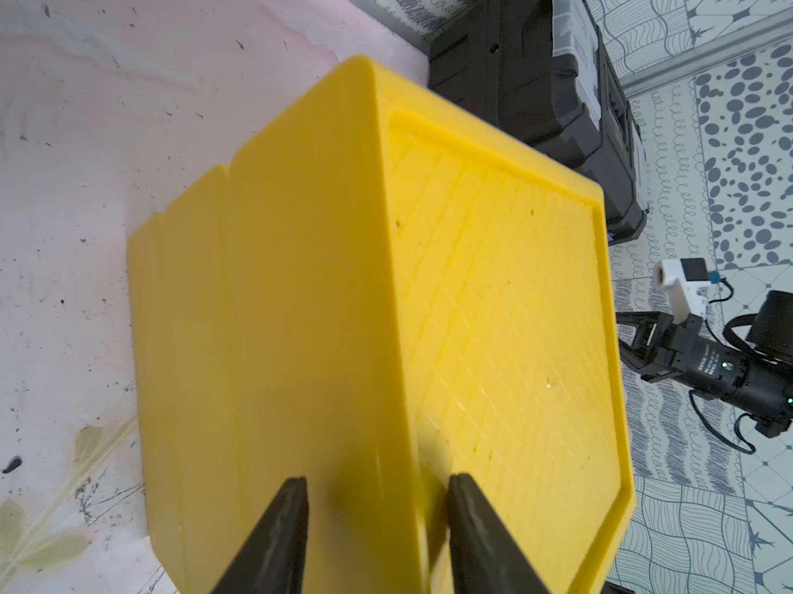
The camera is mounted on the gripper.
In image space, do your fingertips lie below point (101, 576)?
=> No
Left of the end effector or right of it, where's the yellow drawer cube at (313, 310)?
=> Left
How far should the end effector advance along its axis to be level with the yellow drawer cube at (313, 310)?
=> Approx. 0.7 inches
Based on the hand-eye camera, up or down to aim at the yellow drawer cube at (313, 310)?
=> Up
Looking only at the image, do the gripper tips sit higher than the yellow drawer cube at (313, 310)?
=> No
